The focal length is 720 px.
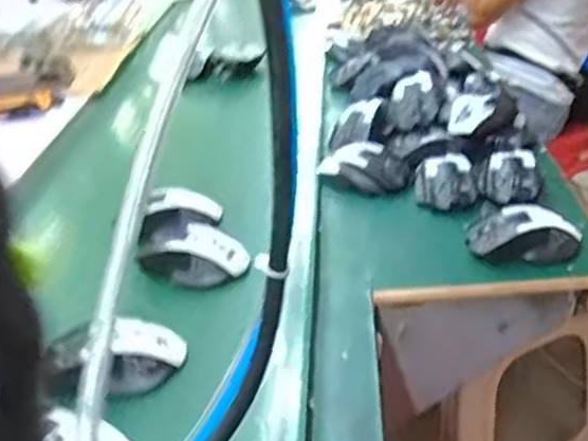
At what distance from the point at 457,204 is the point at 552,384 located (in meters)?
0.81

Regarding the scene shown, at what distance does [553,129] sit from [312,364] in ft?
3.79

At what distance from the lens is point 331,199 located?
0.87 m

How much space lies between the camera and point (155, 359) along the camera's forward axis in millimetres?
626

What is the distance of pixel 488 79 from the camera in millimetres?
1120

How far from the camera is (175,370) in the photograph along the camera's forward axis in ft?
2.06

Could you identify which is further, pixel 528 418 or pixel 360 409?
pixel 528 418

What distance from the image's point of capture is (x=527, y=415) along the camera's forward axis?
1457 millimetres

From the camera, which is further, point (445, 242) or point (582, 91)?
point (582, 91)

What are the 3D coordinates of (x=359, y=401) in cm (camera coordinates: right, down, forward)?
(5.1, 14.0, 55.8)

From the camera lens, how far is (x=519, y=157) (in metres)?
0.83

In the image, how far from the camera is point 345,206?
2.814 ft

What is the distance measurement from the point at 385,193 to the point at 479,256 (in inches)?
6.87

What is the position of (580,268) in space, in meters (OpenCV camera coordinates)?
(0.277, 0.047, 0.671)

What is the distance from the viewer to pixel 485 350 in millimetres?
727

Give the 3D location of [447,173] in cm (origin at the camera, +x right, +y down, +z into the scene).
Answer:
(17.8, -5.4, 82.0)

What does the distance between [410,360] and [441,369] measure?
35 millimetres

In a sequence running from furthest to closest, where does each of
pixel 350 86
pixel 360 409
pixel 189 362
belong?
pixel 350 86
pixel 189 362
pixel 360 409

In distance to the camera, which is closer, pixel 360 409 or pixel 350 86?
pixel 360 409

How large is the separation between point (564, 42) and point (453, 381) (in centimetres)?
102.8

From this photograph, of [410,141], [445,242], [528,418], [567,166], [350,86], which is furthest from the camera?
[567,166]

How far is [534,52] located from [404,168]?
2.661ft

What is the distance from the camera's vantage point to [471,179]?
2.699ft
